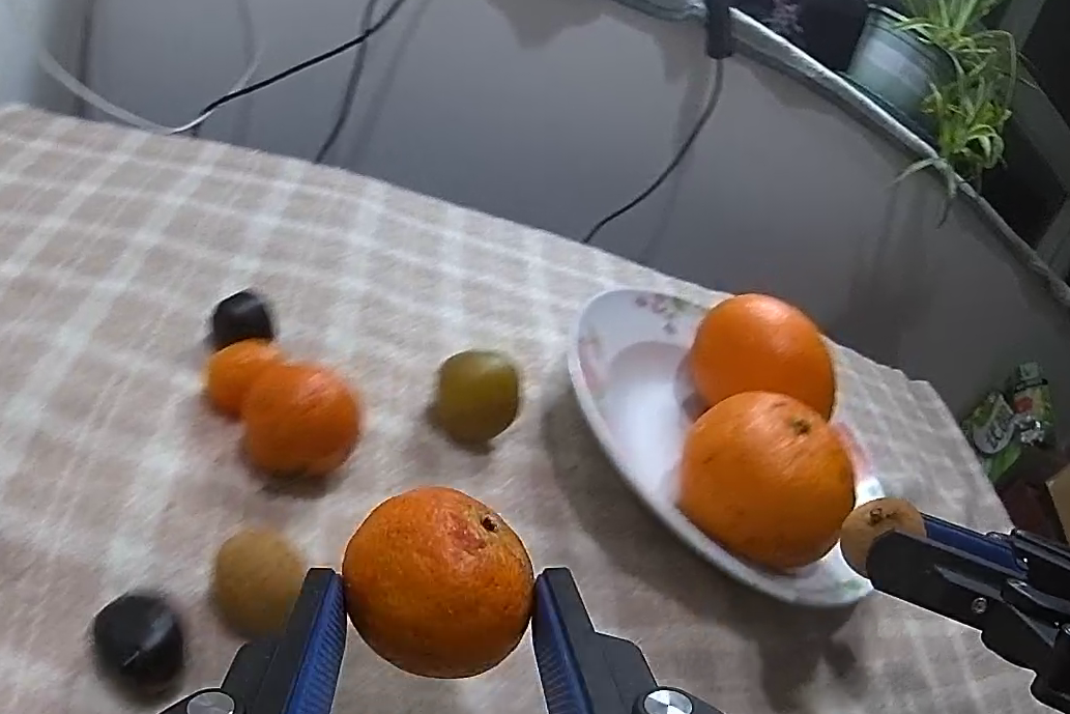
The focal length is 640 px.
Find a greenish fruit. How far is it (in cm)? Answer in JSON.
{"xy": [475, 397], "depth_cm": 22.2}
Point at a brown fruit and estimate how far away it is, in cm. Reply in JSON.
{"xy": [878, 525], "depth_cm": 15.6}
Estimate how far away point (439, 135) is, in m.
0.499
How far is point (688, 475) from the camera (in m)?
0.221
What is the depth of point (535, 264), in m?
0.353
